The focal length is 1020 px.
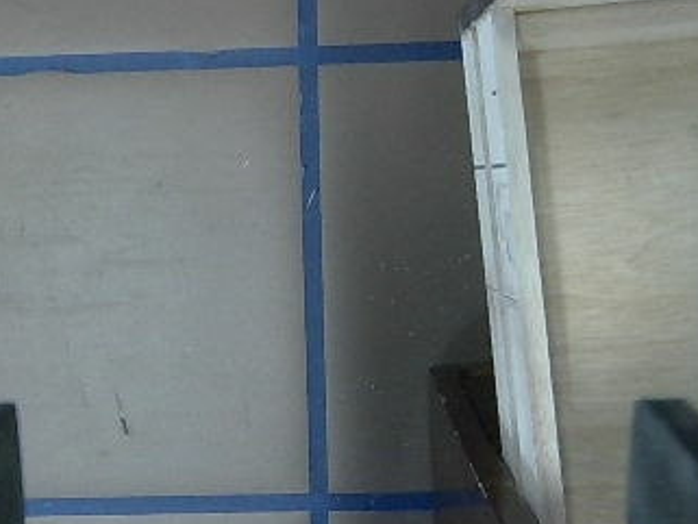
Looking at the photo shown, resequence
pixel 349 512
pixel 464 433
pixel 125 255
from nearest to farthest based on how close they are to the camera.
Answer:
1. pixel 464 433
2. pixel 125 255
3. pixel 349 512

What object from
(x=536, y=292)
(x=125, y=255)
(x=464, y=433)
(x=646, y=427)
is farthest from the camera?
(x=125, y=255)

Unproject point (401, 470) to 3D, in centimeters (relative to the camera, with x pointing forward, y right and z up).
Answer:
(55.0, 2.6, -10.9)

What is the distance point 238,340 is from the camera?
0.532 meters

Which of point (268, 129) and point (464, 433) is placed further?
point (268, 129)

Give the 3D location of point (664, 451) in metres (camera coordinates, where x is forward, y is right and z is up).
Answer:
(0.137, 0.040, -0.024)

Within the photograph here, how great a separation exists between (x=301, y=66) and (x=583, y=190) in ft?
0.541

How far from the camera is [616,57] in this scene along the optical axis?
410mm

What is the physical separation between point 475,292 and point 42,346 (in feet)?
0.743

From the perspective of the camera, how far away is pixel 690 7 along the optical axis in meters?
0.387

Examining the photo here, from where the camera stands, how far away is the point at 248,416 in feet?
1.773

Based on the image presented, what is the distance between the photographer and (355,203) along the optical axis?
52.1cm

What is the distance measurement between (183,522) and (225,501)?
0.083 ft

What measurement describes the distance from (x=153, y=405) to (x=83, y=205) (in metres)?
0.112

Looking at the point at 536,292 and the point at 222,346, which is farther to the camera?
the point at 222,346

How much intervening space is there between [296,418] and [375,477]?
0.052m

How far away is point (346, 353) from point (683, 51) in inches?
8.88

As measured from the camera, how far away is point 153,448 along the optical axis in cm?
54.1

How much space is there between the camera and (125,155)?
510 millimetres

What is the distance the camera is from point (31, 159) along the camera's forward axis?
507 millimetres

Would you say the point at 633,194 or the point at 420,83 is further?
the point at 420,83

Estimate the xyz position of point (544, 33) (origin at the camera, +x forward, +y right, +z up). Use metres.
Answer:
(0.389, 0.074, 0.087)

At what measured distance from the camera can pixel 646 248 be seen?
1.357 feet
